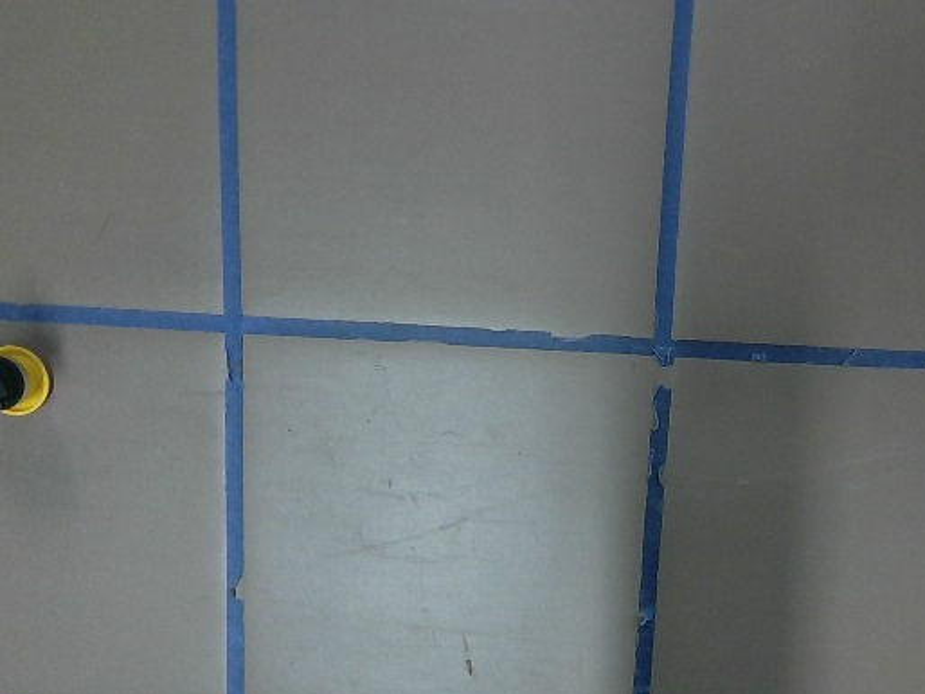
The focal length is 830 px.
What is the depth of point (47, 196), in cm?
45.5
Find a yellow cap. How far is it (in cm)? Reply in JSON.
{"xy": [38, 378], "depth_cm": 46.5}
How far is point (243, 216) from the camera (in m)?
0.46
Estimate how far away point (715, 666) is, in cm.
49.4
